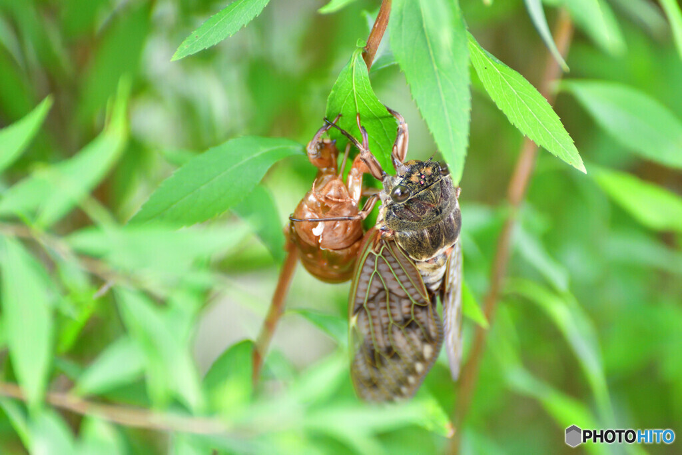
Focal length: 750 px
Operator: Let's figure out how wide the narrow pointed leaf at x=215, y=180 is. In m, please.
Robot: 0.014m
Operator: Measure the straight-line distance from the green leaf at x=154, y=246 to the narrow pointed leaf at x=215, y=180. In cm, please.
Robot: 2.0cm
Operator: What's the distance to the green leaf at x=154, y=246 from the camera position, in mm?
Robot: 172mm
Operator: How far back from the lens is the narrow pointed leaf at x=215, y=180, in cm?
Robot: 17.3cm
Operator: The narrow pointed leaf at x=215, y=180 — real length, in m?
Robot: 0.041m
